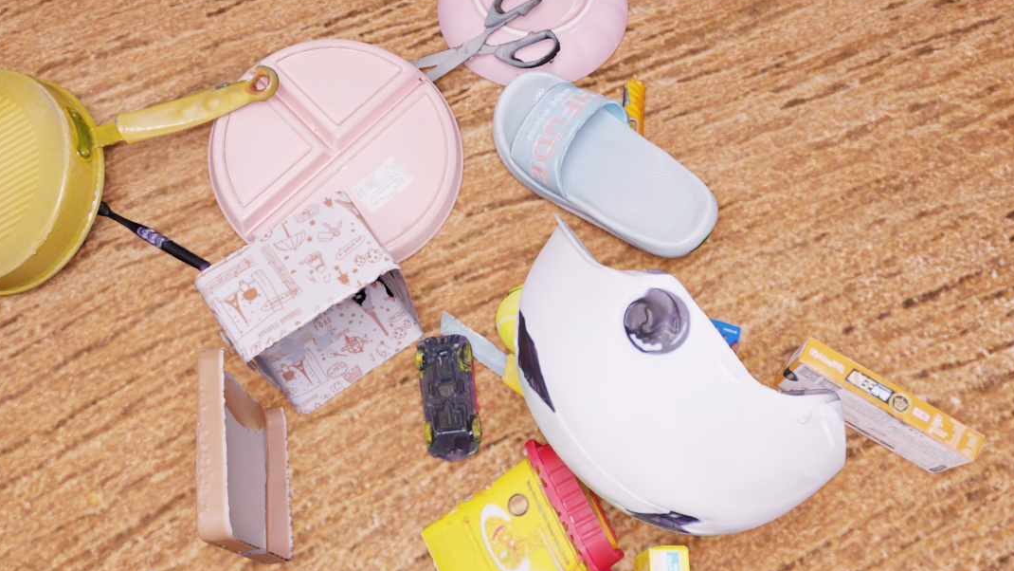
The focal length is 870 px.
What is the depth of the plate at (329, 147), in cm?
78.8
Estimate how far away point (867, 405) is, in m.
0.70
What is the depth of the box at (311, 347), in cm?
66.4
